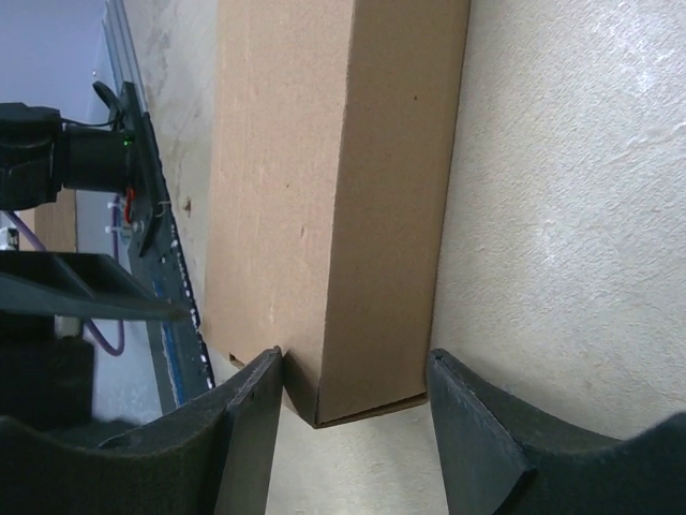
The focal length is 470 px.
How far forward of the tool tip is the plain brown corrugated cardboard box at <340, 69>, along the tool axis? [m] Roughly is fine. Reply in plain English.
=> The plain brown corrugated cardboard box at <340, 69> lies ahead of the gripper tips, along the gripper axis, by 0.04 meters.
